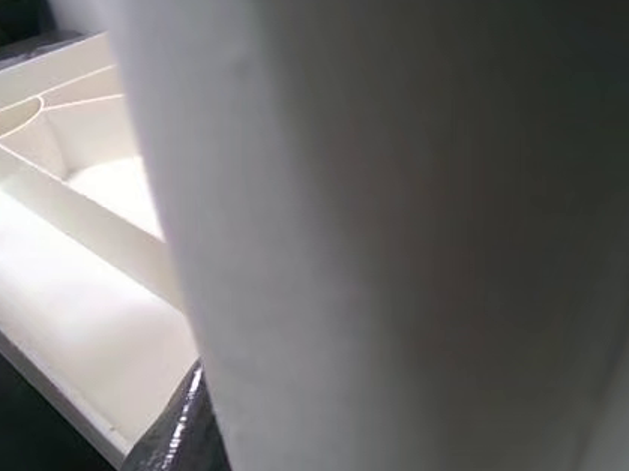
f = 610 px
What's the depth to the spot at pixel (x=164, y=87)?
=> About 5.7 centimetres
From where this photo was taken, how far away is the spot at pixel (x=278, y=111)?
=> About 5.1 centimetres
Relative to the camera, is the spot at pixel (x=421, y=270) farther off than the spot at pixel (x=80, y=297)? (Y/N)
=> N
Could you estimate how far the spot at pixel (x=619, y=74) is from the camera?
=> About 4.3 centimetres
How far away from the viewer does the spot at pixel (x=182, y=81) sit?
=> About 5.5 centimetres
